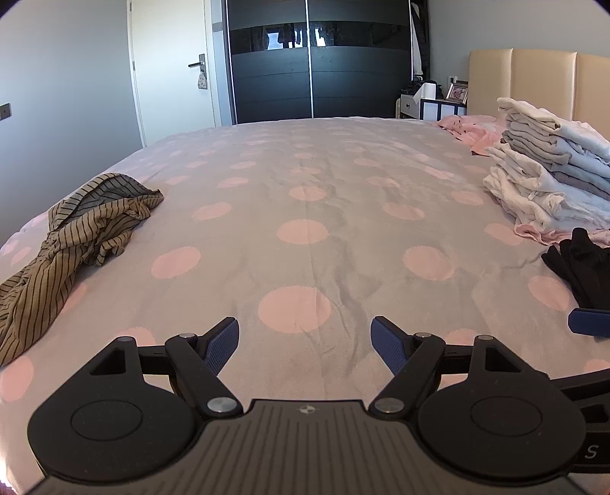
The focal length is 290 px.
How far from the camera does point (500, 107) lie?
43.4cm

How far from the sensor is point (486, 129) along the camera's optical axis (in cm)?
91.8

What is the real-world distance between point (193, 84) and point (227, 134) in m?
1.453

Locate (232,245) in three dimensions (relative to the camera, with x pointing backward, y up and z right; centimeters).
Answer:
(-38.2, 1.1, -10.2)

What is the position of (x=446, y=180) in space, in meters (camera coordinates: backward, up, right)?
(-0.592, 0.172, 0.325)

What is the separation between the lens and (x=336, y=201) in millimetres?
495

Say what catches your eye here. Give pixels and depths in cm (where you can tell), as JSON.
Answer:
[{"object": "white door", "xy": [172, 69], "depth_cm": 197.5}, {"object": "dark wardrobe", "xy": [317, 57], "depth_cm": 201.4}, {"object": "pink garment", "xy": [469, 131], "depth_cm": 99.0}, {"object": "nightstand", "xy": [431, 105], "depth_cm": 153.0}, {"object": "beige headboard", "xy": [534, 80]}, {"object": "black garment", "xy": [583, 270]}]

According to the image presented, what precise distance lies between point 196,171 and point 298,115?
1898mm

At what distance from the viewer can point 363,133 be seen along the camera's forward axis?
1070 millimetres

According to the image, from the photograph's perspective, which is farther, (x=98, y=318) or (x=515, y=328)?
(x=98, y=318)

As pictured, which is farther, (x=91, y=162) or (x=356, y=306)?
(x=91, y=162)

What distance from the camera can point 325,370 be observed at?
22.1cm

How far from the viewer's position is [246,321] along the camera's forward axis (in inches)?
10.51

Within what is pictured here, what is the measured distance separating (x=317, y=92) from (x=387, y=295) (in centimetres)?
239.0

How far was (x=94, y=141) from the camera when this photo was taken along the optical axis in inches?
63.59

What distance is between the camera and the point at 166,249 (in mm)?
381

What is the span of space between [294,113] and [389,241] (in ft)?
7.534

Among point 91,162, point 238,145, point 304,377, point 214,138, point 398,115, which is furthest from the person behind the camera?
point 398,115
